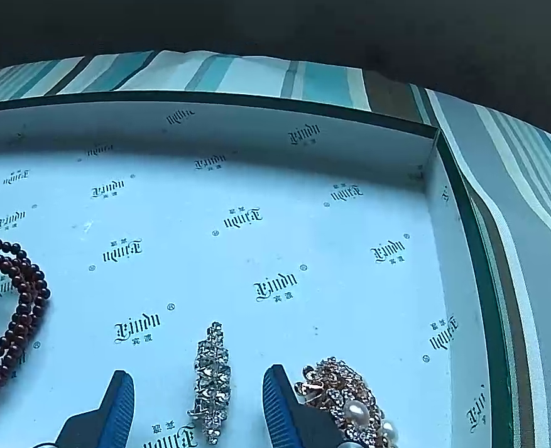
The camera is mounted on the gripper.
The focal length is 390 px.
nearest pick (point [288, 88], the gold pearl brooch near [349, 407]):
gold pearl brooch near [349, 407]
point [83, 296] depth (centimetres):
14.9
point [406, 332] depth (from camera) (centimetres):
15.1
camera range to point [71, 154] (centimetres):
22.1
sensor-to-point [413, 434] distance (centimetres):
12.1
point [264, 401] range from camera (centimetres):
11.6
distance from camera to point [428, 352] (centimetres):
14.5
